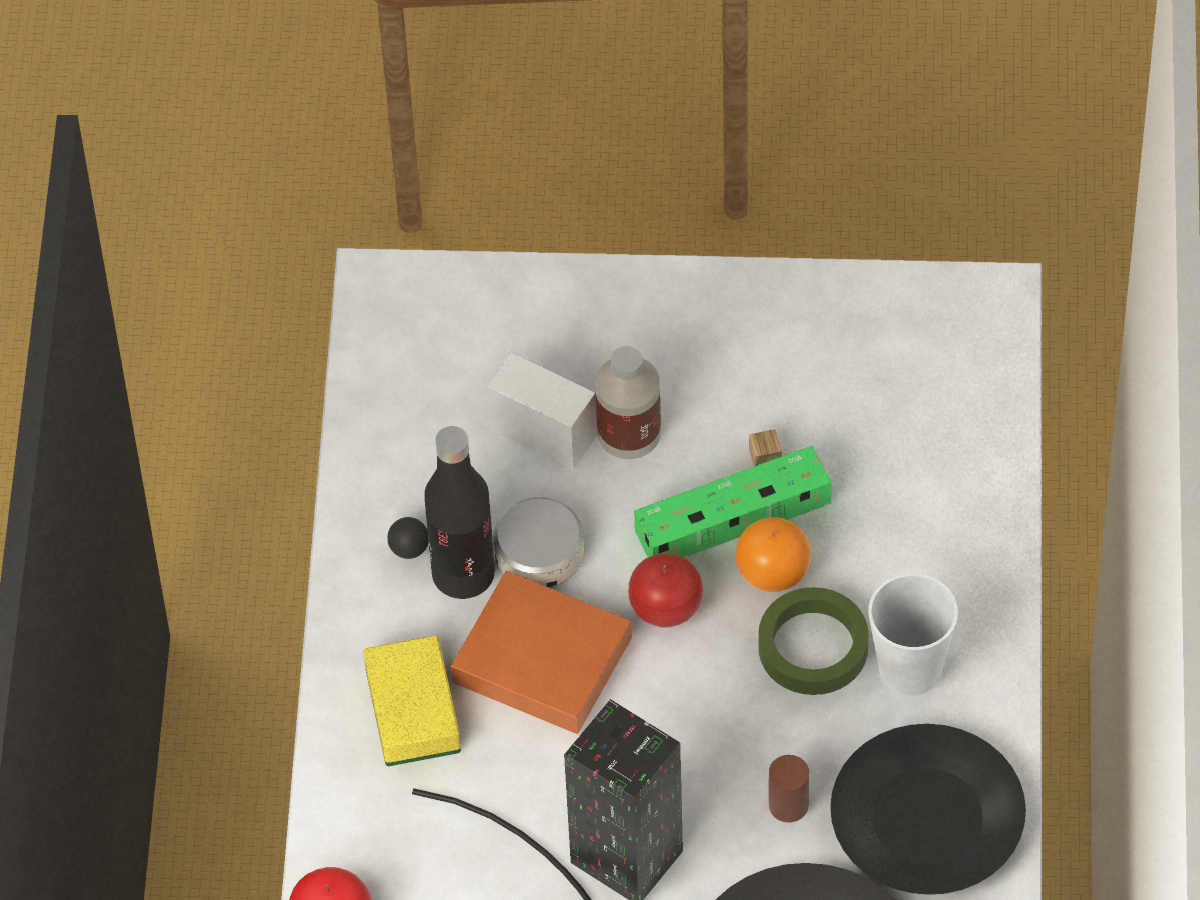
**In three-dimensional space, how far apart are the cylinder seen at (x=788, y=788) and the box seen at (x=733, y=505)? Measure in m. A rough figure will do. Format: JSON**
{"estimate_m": 0.3}

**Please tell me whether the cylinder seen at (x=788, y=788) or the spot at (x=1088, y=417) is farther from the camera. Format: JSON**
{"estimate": "spot at (x=1088, y=417)"}

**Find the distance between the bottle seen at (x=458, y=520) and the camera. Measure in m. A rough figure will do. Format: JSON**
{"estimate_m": 5.0}

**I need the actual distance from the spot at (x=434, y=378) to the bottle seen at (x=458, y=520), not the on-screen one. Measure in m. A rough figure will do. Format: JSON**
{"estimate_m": 0.3}

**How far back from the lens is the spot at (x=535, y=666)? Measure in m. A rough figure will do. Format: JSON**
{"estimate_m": 5.1}

